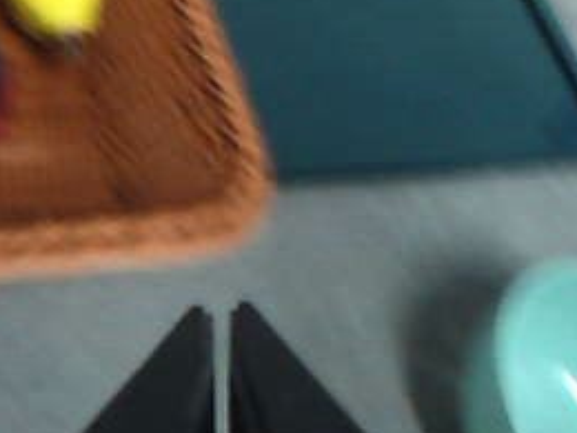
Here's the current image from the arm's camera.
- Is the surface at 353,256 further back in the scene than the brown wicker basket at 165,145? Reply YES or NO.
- YES
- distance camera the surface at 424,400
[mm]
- 424 mm
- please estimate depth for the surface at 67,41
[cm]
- 36.7 cm
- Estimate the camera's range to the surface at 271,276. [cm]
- 41.3 cm
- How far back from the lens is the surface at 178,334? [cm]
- 11.5 cm
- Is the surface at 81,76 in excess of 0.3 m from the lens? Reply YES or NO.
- YES
